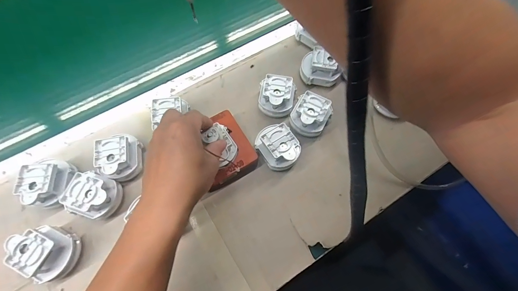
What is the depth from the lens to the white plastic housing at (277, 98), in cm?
43.0
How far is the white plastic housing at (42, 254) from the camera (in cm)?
33.5
